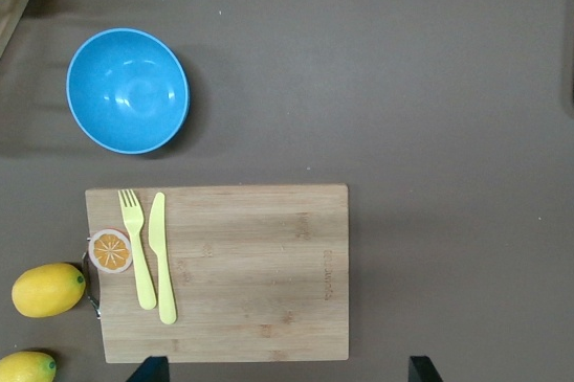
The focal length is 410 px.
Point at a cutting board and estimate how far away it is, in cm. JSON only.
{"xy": [260, 253], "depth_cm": 52.0}
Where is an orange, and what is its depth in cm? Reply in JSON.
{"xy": [110, 253], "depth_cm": 51.5}
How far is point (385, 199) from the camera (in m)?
0.522
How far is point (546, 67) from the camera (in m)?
0.495
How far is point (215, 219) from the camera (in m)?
0.513
